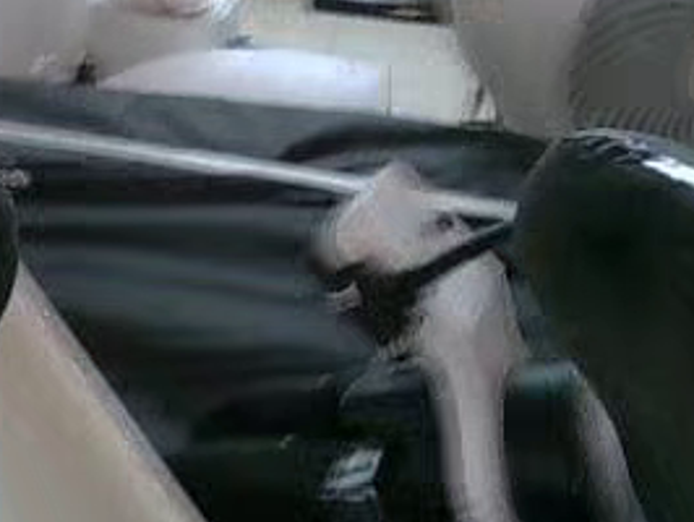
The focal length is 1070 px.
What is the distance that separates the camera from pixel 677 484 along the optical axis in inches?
3.29

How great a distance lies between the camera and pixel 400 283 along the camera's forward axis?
329mm

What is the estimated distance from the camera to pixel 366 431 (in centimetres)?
33.8

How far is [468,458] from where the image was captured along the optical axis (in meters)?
0.311

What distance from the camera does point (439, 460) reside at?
0.321 meters

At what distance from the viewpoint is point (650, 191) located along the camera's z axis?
0.285 ft

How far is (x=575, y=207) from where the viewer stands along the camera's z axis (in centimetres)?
9.3
